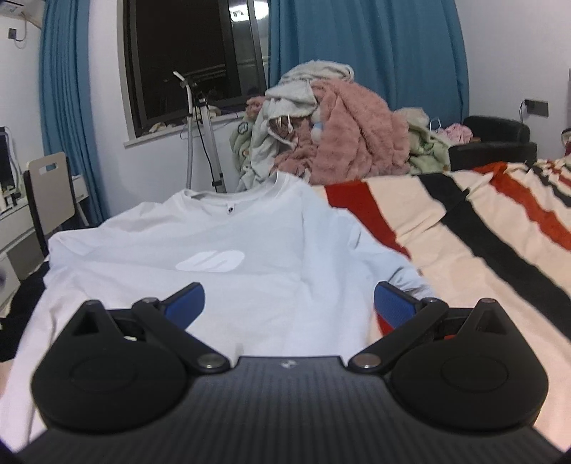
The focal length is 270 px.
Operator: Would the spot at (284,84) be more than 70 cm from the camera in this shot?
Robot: yep
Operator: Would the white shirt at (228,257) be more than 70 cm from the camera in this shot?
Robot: nope
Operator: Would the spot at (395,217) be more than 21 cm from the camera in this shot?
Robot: yep
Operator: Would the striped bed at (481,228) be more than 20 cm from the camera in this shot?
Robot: yep
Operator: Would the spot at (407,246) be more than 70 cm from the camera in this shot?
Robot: nope
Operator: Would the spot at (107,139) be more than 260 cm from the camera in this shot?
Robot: nope
